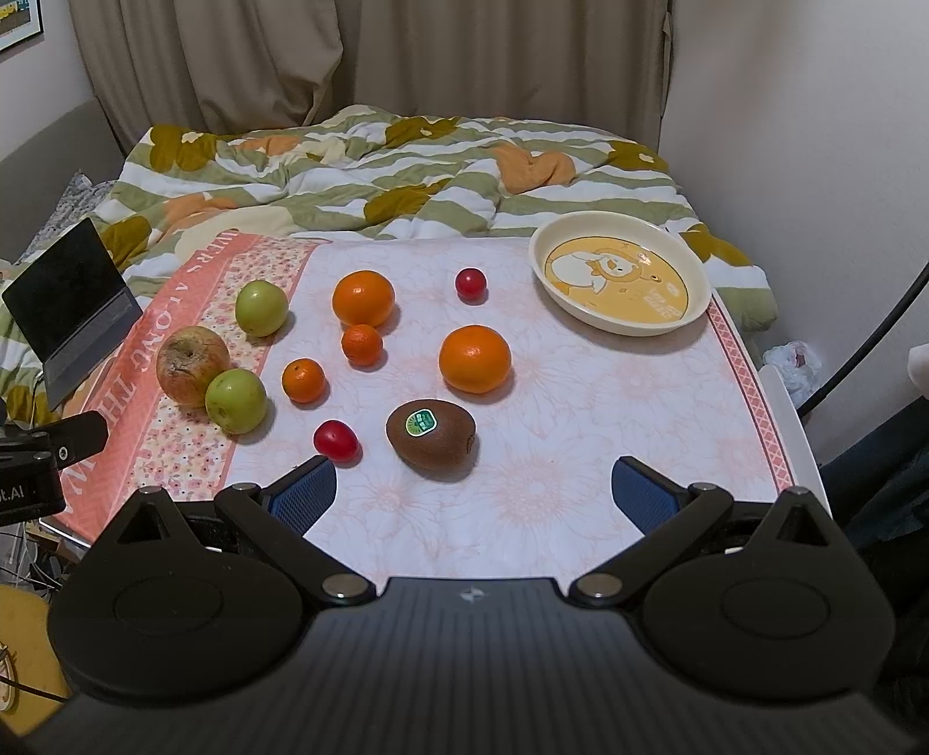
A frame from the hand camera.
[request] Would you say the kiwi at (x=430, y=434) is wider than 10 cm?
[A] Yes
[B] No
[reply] B
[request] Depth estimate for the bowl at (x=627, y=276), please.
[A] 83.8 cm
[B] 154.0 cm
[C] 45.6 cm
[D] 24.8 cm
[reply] C
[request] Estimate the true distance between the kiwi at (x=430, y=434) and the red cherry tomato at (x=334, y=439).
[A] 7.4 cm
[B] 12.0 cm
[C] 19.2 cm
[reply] A
